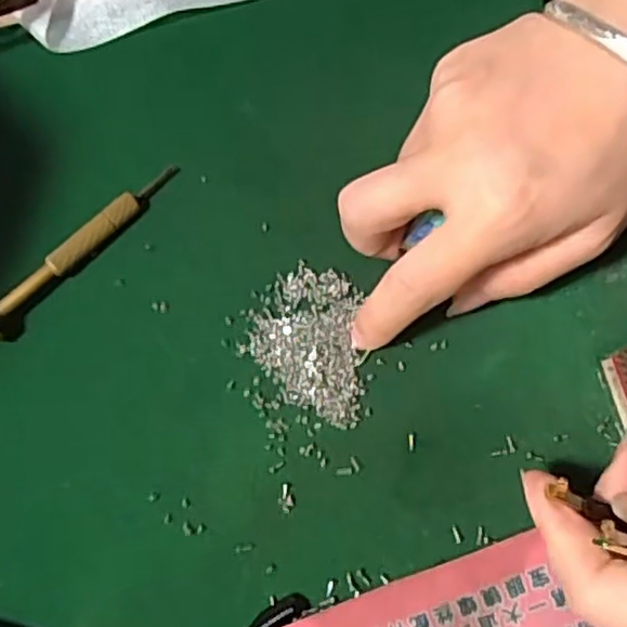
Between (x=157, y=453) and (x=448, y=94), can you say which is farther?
(x=157, y=453)

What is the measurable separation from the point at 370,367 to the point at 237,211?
8.0cm

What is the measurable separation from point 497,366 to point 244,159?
0.126m

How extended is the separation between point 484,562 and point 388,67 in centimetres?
19.6

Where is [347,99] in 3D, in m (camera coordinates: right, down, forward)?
(0.013, -0.086, 0.292)

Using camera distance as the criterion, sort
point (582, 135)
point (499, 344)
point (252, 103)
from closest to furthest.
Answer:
point (582, 135)
point (499, 344)
point (252, 103)

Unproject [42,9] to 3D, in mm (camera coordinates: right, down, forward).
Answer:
(-112, -125, 297)

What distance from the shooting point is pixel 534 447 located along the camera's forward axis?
24.9 cm

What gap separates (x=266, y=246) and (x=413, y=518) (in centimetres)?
11.4

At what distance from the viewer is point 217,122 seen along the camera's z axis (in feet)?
0.952

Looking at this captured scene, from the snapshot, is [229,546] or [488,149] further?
[229,546]

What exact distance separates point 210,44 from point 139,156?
2.26 inches

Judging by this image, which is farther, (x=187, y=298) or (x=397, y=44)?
(x=397, y=44)

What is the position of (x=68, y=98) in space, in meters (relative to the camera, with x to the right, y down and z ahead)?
(-0.102, -0.089, 0.297)

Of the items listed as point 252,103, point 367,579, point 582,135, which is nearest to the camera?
point 582,135

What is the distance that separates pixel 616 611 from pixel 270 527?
0.112 metres

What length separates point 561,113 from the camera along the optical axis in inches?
8.30

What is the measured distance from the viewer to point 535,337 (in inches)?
10.31

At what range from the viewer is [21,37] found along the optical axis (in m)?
0.305

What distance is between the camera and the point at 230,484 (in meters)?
0.248

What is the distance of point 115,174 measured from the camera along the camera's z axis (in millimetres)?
288

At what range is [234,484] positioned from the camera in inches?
9.75

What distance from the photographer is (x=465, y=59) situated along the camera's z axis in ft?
0.748
